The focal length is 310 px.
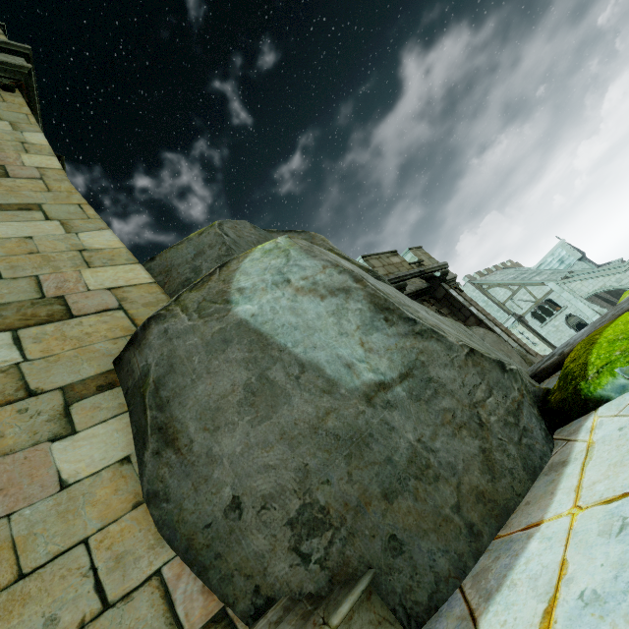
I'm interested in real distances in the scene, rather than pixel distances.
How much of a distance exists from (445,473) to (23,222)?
173 inches

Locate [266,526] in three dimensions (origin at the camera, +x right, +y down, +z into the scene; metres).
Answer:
(-0.26, 1.14, 1.70)

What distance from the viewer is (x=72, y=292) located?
2742 millimetres

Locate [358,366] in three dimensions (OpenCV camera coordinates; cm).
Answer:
(29, 34, 205)

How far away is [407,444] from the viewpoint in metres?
1.88

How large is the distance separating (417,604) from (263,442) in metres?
1.10

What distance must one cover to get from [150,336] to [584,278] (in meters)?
41.0

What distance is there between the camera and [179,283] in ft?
12.7

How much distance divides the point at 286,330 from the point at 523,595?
1691mm

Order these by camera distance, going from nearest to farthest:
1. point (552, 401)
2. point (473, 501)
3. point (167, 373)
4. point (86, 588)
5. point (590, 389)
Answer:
point (86, 588) → point (473, 501) → point (167, 373) → point (590, 389) → point (552, 401)

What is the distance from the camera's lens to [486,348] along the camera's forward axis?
408cm

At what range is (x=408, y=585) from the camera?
5.21 feet

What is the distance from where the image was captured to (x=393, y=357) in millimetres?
2098

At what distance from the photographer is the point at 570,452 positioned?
1.91 meters

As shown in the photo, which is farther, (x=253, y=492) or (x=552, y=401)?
(x=552, y=401)

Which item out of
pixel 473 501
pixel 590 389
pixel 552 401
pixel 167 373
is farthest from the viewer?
pixel 552 401

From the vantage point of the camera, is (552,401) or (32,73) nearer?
(552,401)

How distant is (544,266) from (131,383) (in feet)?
173

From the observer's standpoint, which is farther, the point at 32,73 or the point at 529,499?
the point at 32,73

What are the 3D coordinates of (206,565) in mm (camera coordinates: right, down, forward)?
(-561, 1309, 1640)

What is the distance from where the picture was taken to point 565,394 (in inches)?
94.3

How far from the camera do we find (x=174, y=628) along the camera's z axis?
1463 mm

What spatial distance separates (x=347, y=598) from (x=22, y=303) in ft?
9.95
